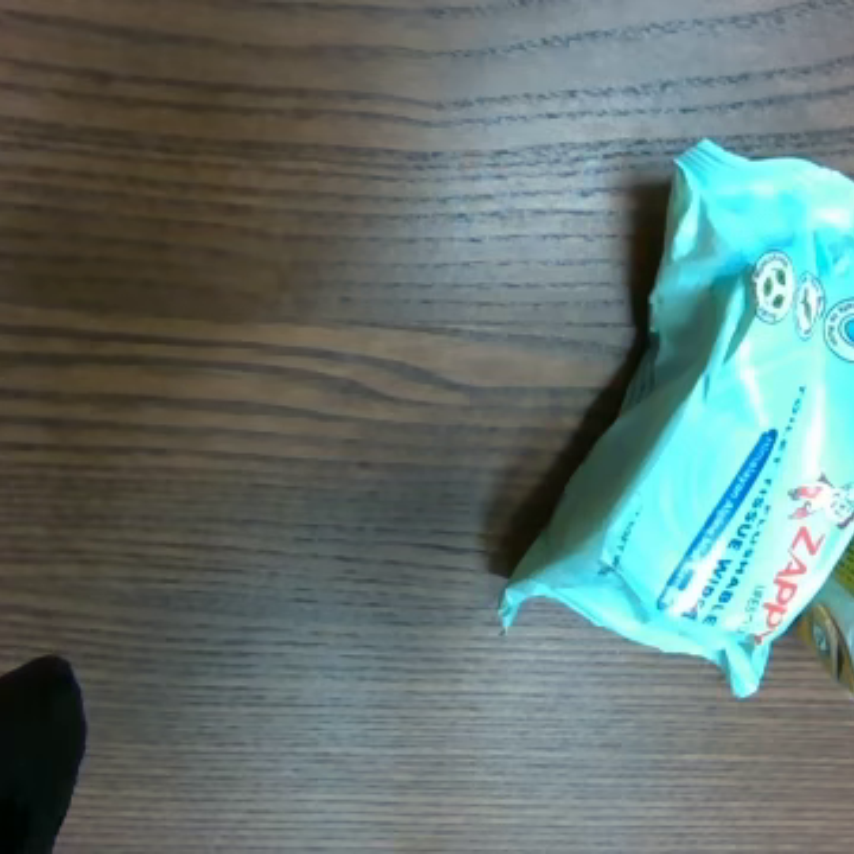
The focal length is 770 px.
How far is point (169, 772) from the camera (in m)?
0.217
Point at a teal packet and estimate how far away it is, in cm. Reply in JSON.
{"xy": [805, 328], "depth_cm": 16.0}
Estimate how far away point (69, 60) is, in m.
0.163
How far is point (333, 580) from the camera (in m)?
0.204
